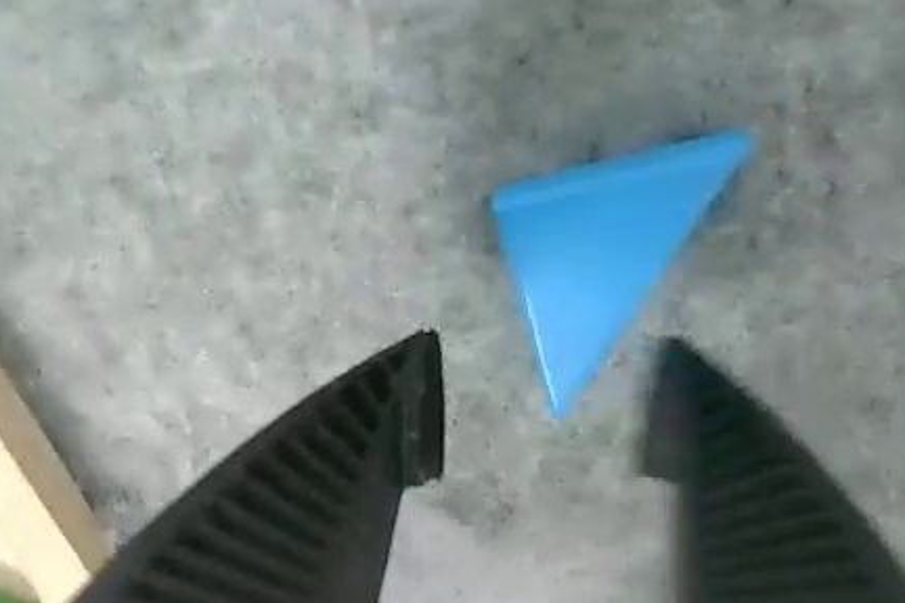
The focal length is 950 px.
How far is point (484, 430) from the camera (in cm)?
14.5
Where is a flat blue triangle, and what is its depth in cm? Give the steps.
Pixel: (606, 239)
Edges: (522, 182), (657, 278)
Apparent size = sqrt((657 - 522)**2 + (278 - 182)**2) = 166 px
True size ~ 2.1 cm
Depth = focal length * true size / apparent size = 950 * 2.1 / 166 = 12.0 cm
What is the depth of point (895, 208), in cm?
12.8
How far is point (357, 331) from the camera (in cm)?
14.0
